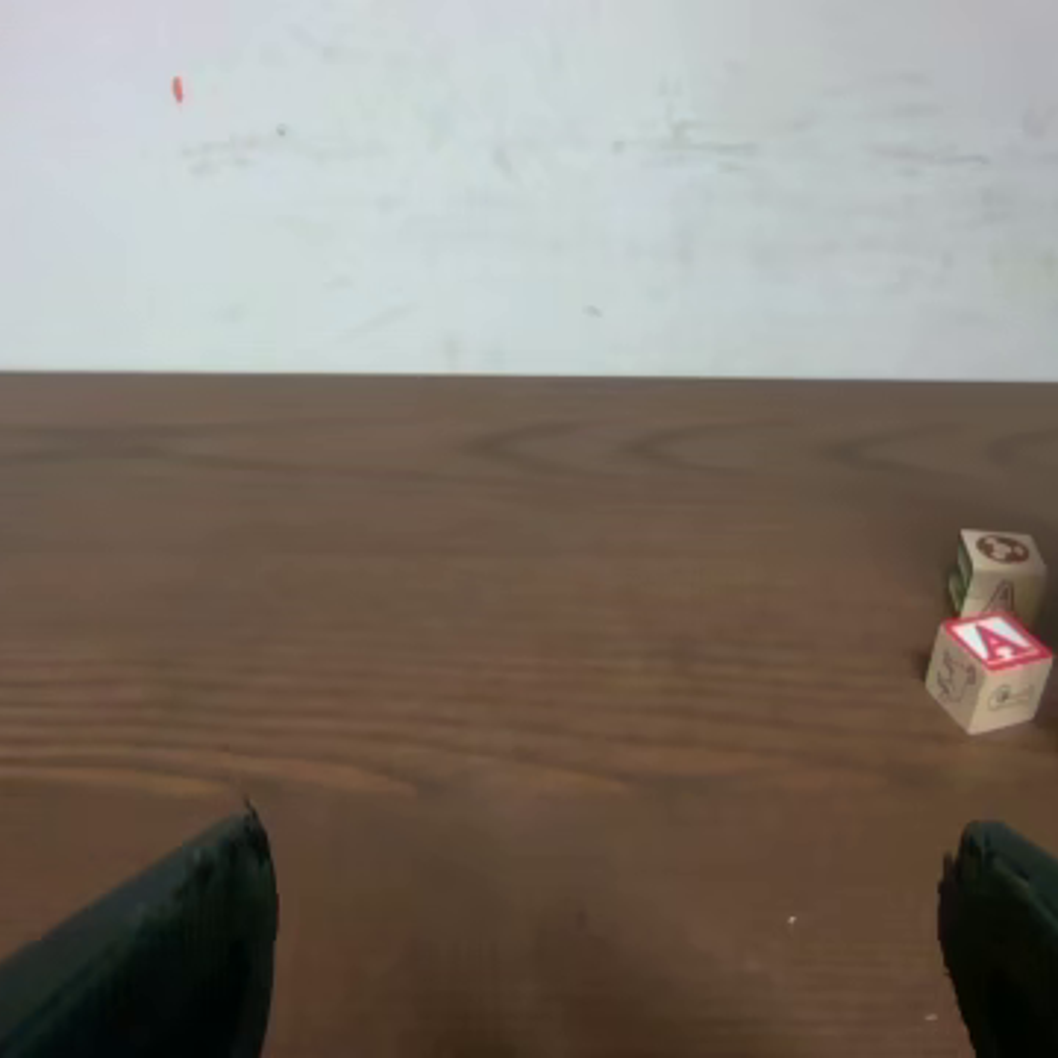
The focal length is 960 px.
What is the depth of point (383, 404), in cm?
56.0
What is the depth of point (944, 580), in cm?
42.3
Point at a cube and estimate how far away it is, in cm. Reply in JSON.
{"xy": [988, 677], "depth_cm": 32.9}
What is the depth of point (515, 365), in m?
0.594
